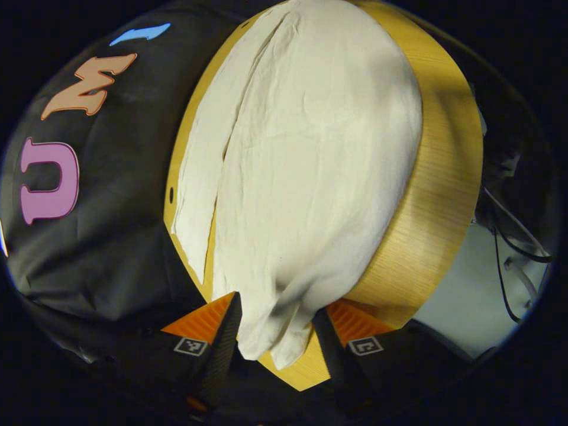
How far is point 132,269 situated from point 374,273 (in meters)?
0.756

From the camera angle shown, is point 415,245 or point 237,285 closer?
point 415,245

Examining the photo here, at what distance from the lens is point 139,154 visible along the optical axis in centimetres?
48.2

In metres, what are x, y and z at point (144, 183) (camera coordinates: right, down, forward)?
(-0.492, -0.125, 0.533)

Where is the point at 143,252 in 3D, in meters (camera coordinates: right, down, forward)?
(-0.524, 0.164, 0.552)

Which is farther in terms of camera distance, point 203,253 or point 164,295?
point 164,295

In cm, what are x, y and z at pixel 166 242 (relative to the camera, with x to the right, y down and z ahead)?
(-46.1, 13.1, 63.4)

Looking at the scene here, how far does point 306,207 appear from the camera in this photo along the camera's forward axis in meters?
0.142

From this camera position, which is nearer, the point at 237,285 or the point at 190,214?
the point at 237,285

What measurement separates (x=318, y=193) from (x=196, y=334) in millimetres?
128

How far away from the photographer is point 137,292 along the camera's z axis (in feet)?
1.618

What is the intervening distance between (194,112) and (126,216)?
1.532 ft

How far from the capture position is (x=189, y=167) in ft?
1.231

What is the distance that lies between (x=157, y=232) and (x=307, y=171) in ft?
2.294

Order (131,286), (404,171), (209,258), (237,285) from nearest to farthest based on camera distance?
1. (404,171)
2. (237,285)
3. (209,258)
4. (131,286)

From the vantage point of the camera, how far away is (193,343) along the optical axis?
0.194ft

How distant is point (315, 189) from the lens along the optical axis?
136 mm

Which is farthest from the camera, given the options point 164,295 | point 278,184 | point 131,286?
point 164,295

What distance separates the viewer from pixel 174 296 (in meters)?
0.606

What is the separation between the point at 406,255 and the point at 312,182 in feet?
0.288

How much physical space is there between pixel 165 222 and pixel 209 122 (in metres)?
0.488

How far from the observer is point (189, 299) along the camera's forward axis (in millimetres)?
645

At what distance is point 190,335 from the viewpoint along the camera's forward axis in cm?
7.0
